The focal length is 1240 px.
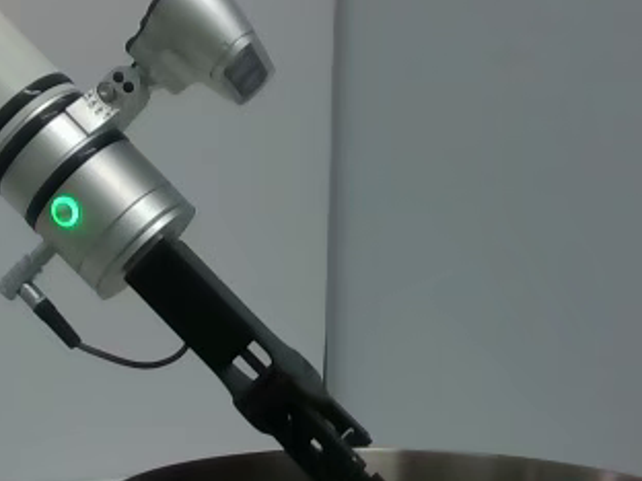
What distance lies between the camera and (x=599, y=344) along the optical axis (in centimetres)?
79.3

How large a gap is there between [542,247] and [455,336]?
10.5cm

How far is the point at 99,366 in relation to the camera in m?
0.905

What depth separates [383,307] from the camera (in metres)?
0.967

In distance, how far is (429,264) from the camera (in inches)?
36.38

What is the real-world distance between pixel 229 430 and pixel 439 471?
465 mm

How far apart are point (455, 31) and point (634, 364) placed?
0.903 feet

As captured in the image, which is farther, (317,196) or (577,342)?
(317,196)

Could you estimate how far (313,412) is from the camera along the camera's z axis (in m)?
0.503

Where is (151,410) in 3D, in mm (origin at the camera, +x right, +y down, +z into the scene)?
(-128, 129, 931)

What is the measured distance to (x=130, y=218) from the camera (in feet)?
1.676

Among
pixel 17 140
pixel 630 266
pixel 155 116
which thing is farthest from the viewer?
pixel 155 116

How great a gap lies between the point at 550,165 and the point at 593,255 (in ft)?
0.226

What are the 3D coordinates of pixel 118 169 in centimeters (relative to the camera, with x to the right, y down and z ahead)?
(-8.5, -3.0, 51.9)

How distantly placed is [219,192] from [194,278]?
445 mm

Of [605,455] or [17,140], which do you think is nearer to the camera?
[17,140]

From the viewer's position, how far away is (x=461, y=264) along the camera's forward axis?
897mm

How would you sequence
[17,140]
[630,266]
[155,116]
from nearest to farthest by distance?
[17,140]
[630,266]
[155,116]

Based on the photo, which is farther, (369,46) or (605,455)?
(369,46)

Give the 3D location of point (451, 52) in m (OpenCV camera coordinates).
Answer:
(0.092, -0.133, 0.904)

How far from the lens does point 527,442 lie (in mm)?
844

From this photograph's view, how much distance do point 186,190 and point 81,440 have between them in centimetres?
20.4

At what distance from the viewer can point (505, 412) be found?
2.827 feet
